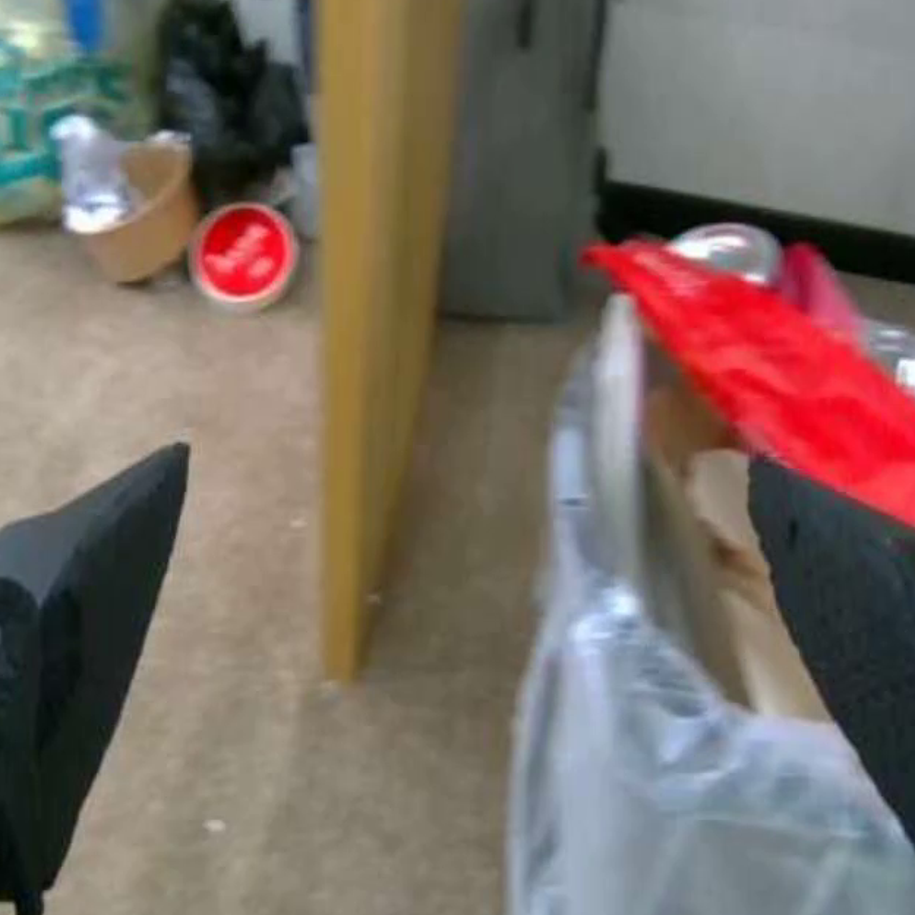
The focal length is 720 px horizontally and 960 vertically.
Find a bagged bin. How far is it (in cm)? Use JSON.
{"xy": [649, 803], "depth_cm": 24.2}
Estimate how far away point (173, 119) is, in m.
0.919
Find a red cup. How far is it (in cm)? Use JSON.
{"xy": [245, 255], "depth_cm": 91.8}
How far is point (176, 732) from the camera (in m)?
0.500
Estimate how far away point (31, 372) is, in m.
0.874
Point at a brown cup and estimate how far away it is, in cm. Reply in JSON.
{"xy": [144, 223], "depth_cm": 89.0}
